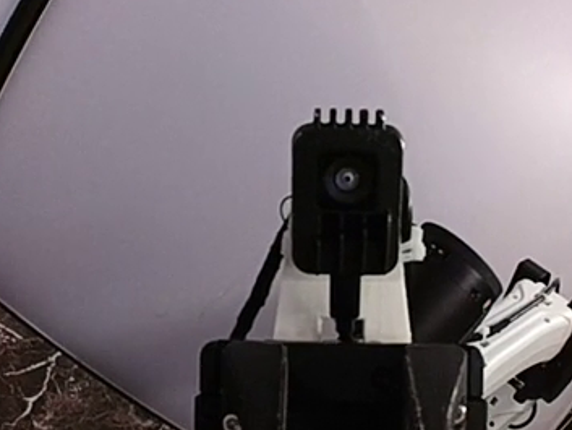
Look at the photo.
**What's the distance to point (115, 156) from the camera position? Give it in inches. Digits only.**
29.6

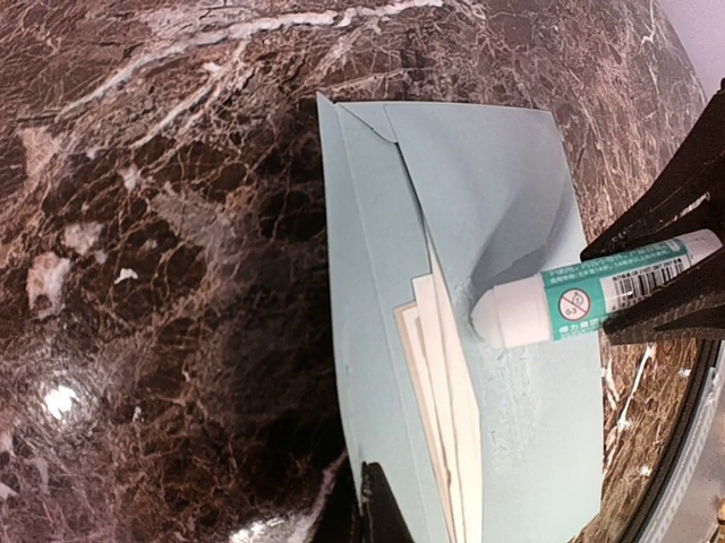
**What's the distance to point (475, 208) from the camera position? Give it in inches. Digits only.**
5.1

